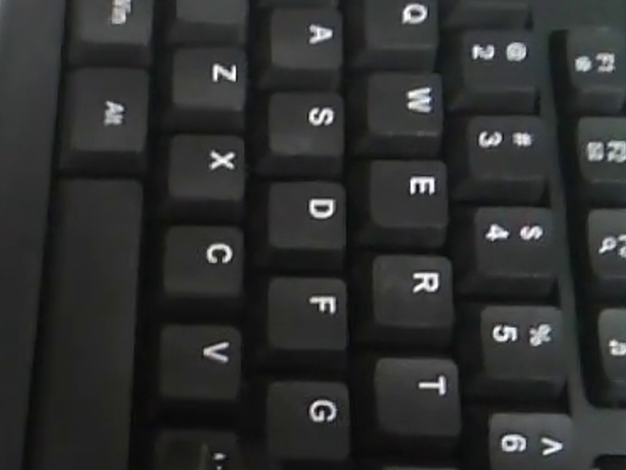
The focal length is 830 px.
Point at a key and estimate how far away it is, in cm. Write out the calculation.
Pixel: (104, 124)
Endpoints: (103, 174), (106, 70)
Size in the image = √((106 - 103)² + (174 - 70)²) = 104 px
Physical size ≈ 2.1 cm
Depth = focal length · physical size / size in the image = 830 · 2.1 / 104 = 16.8 cm
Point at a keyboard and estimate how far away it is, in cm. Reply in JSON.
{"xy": [338, 201], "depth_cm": 15.6}
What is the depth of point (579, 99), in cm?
16.1
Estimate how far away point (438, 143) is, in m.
0.160
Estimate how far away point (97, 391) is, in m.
0.146
